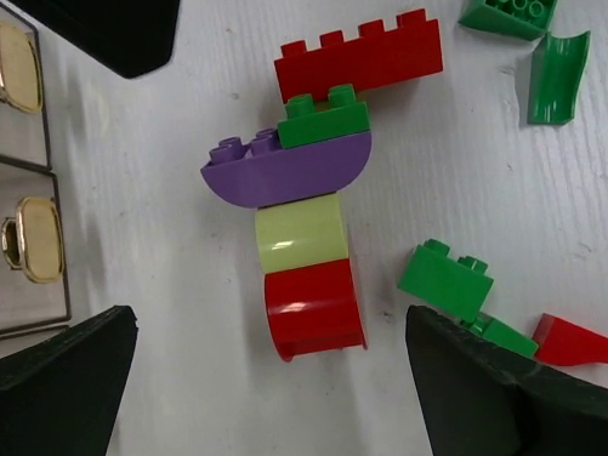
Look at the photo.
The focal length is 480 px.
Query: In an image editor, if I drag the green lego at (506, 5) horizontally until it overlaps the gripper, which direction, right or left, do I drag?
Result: left
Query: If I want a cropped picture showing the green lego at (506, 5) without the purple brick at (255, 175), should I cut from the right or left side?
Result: left
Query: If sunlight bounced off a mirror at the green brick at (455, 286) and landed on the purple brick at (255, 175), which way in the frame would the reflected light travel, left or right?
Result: left
